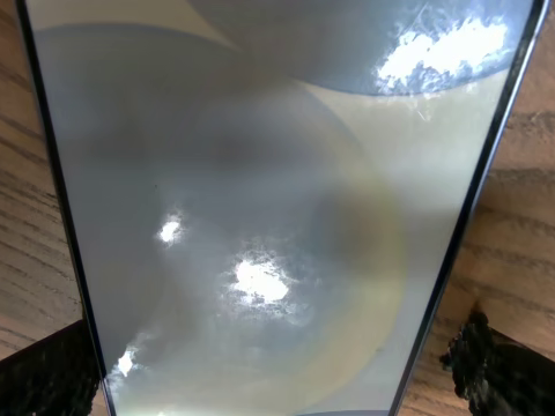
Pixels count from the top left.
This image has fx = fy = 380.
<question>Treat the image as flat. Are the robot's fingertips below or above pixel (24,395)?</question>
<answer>above</answer>
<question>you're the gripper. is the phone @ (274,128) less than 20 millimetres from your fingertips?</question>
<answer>no</answer>
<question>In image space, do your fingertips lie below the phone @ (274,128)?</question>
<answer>yes</answer>
